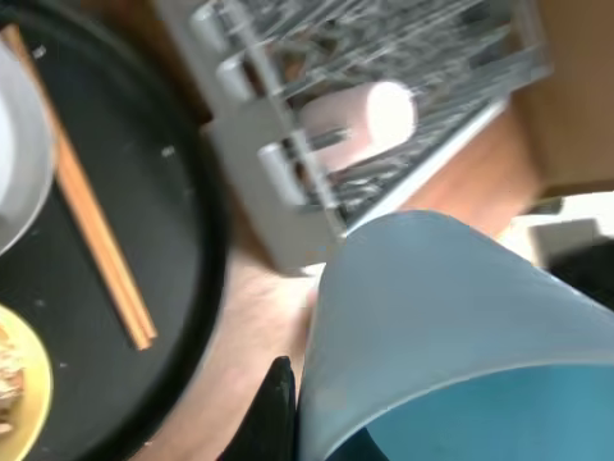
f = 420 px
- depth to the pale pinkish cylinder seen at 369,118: 35.6 centimeters.
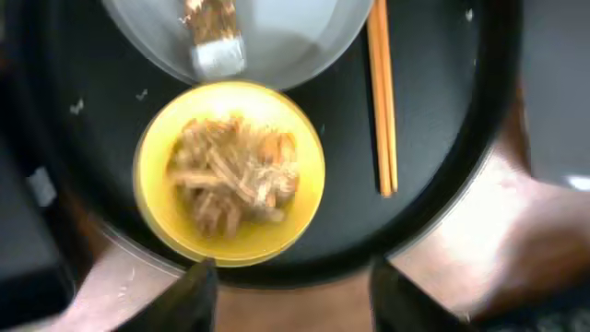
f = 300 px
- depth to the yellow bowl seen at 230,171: 22.2 centimeters.
